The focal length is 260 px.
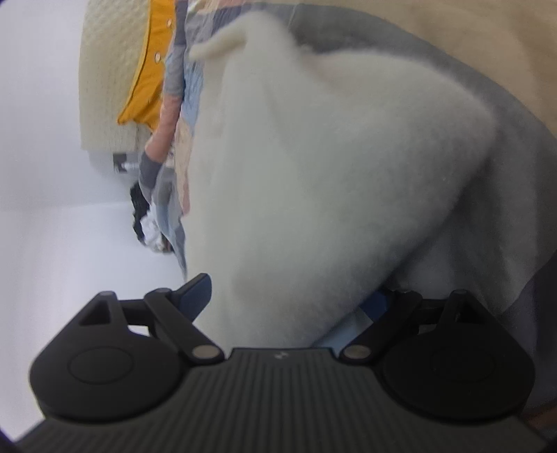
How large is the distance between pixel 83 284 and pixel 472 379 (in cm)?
166.2

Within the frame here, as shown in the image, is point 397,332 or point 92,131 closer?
point 397,332

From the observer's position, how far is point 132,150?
4.210ft

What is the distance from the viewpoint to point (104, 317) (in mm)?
72

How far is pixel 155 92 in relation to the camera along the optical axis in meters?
0.898

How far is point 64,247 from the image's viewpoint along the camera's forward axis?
1219 millimetres

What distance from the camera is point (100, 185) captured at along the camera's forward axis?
4.771 ft

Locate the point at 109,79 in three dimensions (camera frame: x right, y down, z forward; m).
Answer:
(-0.853, -0.681, 0.922)

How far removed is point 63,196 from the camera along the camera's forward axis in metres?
1.344

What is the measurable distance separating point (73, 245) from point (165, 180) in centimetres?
104.3

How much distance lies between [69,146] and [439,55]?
1.779 metres

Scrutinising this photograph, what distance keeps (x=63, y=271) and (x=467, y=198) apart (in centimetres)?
177.6

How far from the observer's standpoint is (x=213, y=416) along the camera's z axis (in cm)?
3.6

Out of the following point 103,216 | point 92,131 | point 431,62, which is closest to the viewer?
point 431,62

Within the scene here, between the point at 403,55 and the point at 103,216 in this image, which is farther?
the point at 103,216

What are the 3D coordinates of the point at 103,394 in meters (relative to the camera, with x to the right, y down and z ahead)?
(-0.037, 0.037, 0.034)

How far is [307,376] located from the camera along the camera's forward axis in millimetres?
48

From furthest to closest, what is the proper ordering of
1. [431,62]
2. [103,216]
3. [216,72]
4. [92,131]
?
1. [103,216]
2. [92,131]
3. [216,72]
4. [431,62]

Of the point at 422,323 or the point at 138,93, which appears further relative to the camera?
the point at 138,93

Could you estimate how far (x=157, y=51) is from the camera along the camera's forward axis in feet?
2.645

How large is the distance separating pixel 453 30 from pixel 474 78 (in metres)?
0.027

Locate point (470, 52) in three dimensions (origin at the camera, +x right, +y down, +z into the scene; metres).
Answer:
(0.080, -0.070, 0.071)

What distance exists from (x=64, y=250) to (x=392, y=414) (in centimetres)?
185.3
